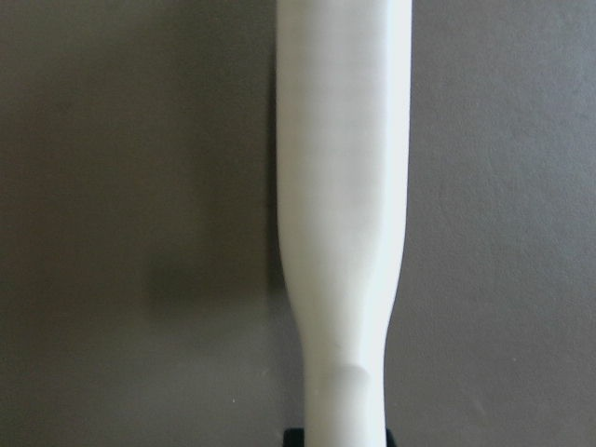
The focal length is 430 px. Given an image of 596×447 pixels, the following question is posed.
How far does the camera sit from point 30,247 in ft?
0.628

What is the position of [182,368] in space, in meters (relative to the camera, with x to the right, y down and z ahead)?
(-0.053, 0.066, 0.194)

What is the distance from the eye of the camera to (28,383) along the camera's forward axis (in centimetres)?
19.4

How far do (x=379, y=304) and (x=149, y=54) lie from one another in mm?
147

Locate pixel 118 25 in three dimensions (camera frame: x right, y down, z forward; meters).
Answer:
(-0.079, -0.086, 0.187)

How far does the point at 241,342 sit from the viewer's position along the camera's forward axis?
19.4 centimetres

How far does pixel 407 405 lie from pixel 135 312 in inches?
5.13

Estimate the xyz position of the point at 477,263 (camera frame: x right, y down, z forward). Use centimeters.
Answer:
(8.0, 1.8, 19.4)

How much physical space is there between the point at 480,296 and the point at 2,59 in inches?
9.31

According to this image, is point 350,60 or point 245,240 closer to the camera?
point 350,60

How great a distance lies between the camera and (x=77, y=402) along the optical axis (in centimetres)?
19.4

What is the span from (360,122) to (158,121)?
0.107 meters

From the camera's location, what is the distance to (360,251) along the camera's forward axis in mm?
117

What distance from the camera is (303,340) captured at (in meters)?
0.122

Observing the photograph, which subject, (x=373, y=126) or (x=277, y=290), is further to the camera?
(x=277, y=290)

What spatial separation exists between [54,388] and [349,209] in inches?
6.53

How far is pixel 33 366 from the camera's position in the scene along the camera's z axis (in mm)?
193

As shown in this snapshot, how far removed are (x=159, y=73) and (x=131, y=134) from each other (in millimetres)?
30

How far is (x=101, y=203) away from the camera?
19.1 centimetres

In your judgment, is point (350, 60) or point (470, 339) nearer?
point (350, 60)

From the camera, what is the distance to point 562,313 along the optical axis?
195 mm
